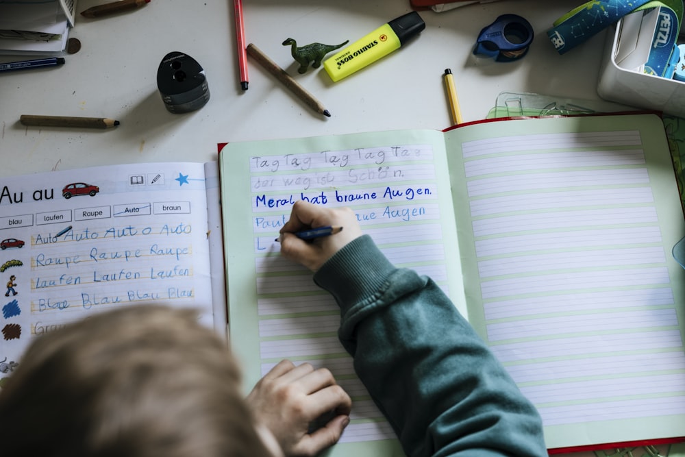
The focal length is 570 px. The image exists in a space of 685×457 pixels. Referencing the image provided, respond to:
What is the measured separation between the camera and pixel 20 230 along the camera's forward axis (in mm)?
736

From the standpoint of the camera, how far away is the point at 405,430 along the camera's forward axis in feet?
2.09

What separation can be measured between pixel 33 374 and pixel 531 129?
643 mm

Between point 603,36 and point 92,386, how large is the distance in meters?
0.80

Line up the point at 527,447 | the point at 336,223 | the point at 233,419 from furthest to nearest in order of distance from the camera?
the point at 336,223, the point at 527,447, the point at 233,419

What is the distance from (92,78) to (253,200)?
0.30m

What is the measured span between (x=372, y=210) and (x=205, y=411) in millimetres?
413

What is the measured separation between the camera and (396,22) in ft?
2.67

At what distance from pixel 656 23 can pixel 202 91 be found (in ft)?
2.02

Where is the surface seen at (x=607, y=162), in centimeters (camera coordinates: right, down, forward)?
(36, -9, 76)

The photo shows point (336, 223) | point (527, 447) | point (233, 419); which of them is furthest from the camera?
point (336, 223)

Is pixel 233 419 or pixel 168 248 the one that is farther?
pixel 168 248

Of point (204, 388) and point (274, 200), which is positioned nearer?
point (204, 388)

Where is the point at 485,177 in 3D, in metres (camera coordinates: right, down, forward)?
(0.19, -0.07, 0.75)

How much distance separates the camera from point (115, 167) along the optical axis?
76 centimetres

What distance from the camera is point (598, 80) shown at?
0.81m

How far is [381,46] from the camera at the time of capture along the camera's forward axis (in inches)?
31.6

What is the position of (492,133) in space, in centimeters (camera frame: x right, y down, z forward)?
(20, -13, 76)

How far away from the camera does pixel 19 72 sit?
0.81 meters

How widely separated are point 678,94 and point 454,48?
0.30 metres

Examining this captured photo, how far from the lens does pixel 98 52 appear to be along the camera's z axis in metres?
0.82

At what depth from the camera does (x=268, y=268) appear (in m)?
0.72

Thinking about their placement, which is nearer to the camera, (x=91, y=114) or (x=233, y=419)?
(x=233, y=419)
